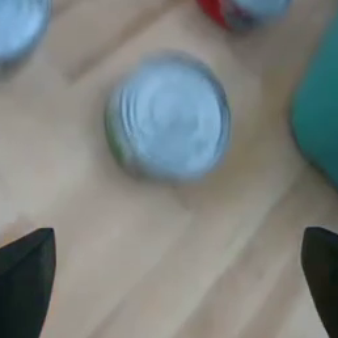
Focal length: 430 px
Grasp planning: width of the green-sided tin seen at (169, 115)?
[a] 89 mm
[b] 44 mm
a
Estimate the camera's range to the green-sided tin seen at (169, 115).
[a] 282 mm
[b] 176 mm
a
